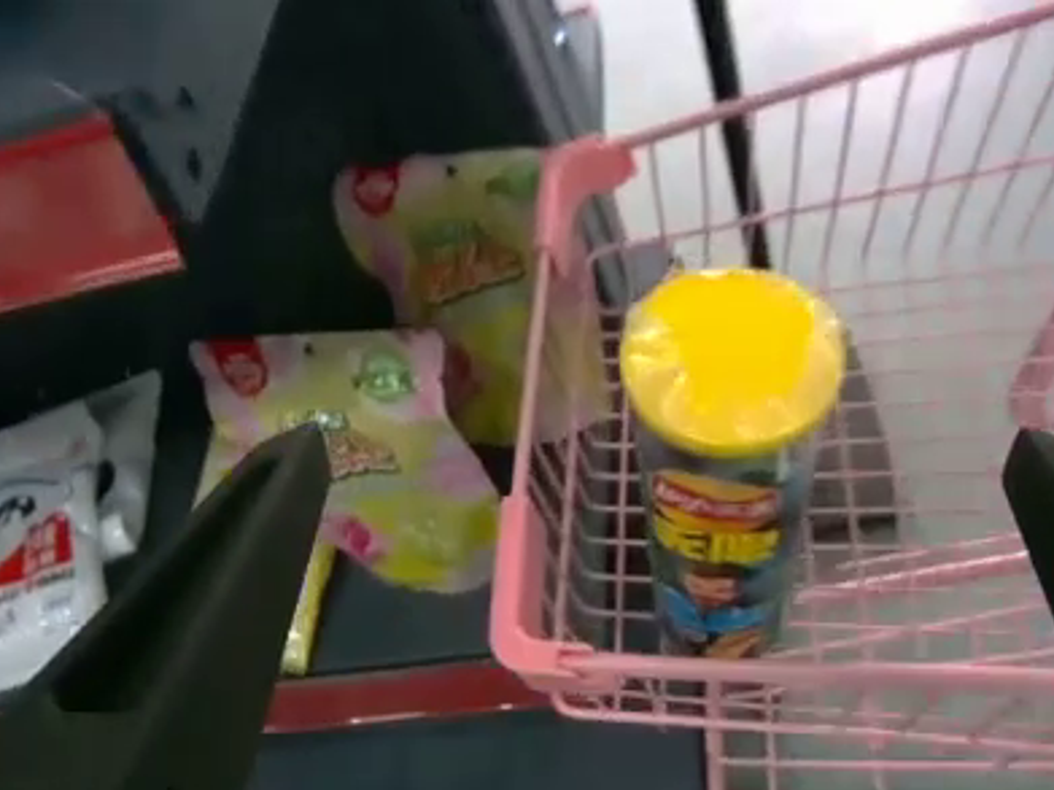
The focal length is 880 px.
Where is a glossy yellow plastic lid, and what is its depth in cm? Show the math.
Pixel: (734, 338)
Opposite edges: (621, 363), (842, 363)
Size in pixels = 842 - 621 = 221 px
Actual size ≈ 6.7 cm
Depth = focal length * actual size / size in pixels = 880 * 6.7 / 221 = 26.7 cm
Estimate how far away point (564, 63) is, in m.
0.65
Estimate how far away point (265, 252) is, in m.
0.67
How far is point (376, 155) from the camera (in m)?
0.58
